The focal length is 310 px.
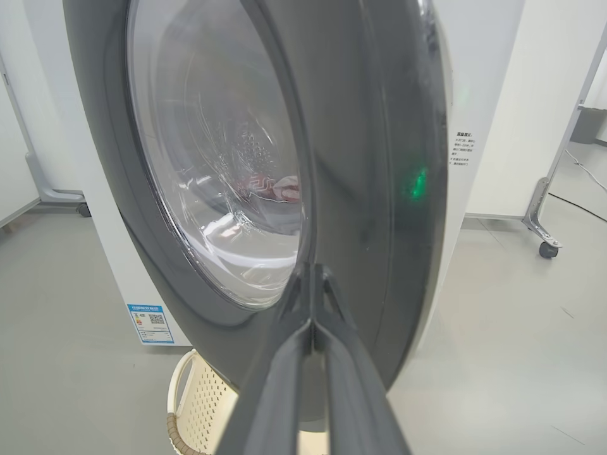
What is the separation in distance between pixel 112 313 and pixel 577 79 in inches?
55.85

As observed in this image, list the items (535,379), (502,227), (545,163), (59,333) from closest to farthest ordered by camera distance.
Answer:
1. (535,379)
2. (59,333)
3. (545,163)
4. (502,227)

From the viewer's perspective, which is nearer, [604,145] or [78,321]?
[78,321]

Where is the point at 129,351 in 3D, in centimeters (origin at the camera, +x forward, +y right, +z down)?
(64.8, -36.6, 26.1)

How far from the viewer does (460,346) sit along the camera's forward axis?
2.173 ft

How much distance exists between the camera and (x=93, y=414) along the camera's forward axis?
1.722ft

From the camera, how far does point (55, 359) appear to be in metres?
0.62

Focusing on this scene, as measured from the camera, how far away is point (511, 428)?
1.637 ft

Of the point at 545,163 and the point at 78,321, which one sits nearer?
the point at 78,321

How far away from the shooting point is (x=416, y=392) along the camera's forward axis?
56.4cm

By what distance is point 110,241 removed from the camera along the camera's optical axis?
1.693 feet

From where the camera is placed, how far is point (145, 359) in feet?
2.07

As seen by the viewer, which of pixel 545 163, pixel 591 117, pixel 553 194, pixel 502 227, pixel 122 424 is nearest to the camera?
pixel 122 424

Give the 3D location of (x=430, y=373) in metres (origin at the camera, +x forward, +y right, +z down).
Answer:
(0.602, 0.260, 0.299)

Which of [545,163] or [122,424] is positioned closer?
[122,424]

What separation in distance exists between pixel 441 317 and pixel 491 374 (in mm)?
173

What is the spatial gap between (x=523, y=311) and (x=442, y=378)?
0.35 metres

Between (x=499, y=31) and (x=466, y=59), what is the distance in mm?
43

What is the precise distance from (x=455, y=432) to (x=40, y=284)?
1045 millimetres

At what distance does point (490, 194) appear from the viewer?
3.489 feet

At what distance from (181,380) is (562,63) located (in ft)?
4.01

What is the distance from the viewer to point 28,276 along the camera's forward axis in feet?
2.83

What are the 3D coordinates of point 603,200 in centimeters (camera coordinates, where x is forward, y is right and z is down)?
(148.1, 154.6, -14.6)
